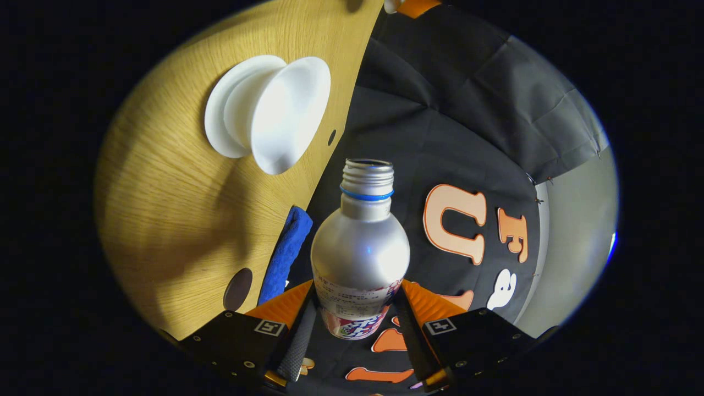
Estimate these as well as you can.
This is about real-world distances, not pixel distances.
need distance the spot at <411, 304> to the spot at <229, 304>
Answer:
0.20 m.
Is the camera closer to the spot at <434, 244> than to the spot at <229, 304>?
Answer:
Nope.
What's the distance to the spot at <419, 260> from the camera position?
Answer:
0.47 m.
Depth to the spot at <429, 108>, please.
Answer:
0.62 m.
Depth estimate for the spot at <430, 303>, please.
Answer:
0.09 m.
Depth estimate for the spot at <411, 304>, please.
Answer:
0.09 m.
